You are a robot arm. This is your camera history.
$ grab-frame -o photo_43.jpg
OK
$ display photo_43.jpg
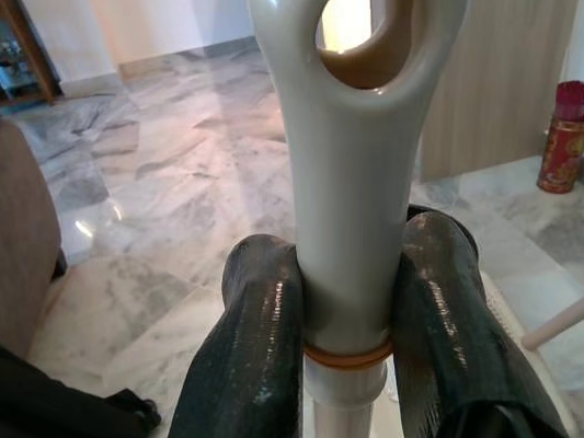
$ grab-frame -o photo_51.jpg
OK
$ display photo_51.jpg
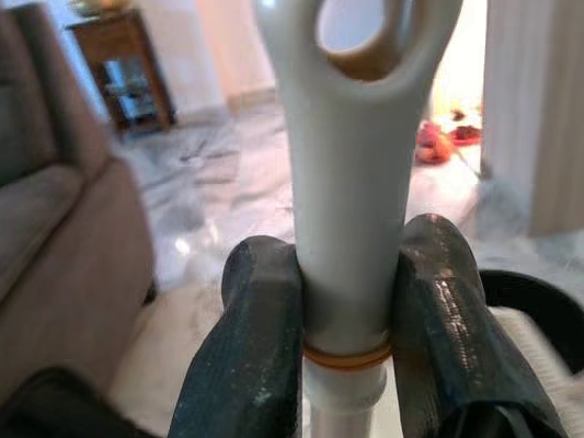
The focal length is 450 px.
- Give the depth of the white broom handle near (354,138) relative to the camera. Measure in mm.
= 65
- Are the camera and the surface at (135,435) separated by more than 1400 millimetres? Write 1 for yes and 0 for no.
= 0
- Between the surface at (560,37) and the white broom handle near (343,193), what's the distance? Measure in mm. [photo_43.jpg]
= 1434
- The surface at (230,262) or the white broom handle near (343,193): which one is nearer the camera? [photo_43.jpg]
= white broom handle near (343,193)
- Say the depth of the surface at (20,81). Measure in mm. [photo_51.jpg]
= 922
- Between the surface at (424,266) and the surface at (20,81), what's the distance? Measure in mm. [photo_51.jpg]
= 1054
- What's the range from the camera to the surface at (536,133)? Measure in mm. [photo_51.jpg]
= 1097
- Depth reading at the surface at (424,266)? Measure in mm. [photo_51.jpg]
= 77
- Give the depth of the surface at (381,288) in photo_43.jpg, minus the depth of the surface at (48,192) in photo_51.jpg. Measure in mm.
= -832
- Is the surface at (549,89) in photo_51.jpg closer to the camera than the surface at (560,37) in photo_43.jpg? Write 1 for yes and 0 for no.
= 1
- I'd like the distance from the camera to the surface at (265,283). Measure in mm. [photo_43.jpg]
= 73
